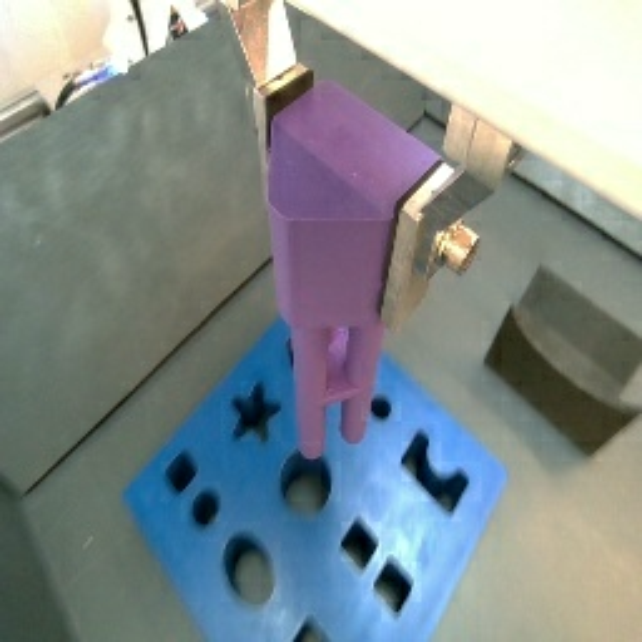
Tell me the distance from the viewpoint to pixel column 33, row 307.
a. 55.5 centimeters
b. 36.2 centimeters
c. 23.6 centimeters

b.

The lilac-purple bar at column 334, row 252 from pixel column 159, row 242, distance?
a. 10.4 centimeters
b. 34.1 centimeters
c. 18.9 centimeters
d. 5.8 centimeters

b.

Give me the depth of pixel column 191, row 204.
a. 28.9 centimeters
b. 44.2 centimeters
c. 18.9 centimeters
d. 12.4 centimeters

b.

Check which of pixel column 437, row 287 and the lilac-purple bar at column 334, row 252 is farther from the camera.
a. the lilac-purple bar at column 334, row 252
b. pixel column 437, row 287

b.

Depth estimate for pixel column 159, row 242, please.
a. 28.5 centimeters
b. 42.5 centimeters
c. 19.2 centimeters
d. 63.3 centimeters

b.

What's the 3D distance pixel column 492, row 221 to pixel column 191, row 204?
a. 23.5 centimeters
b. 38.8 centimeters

b.

